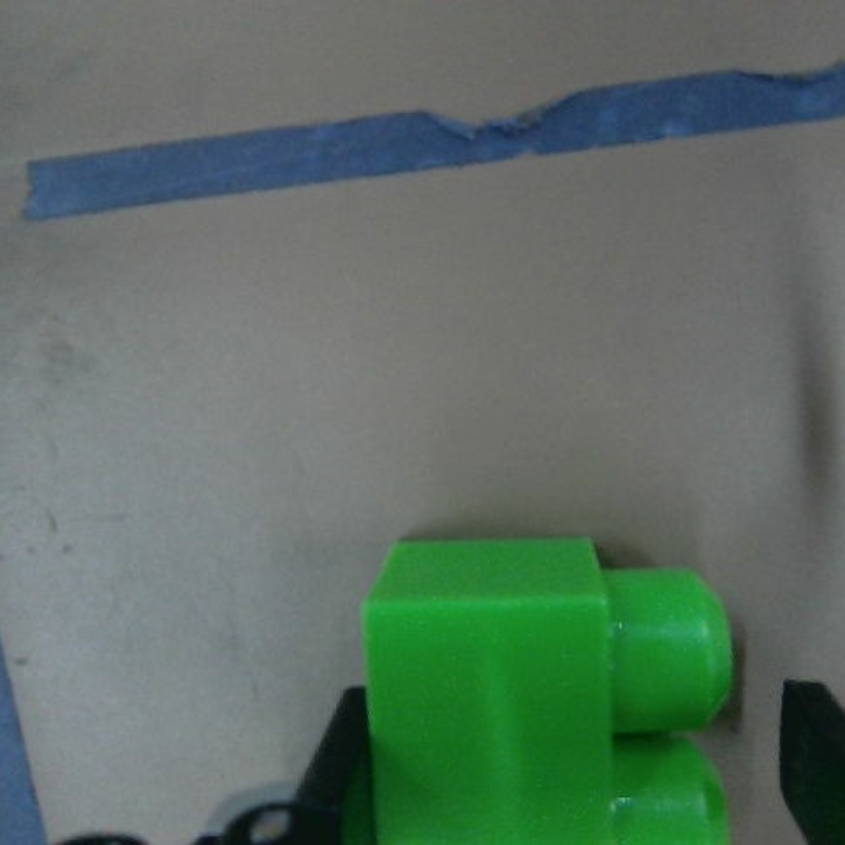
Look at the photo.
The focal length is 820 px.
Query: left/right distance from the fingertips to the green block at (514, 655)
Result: left 1.3 cm
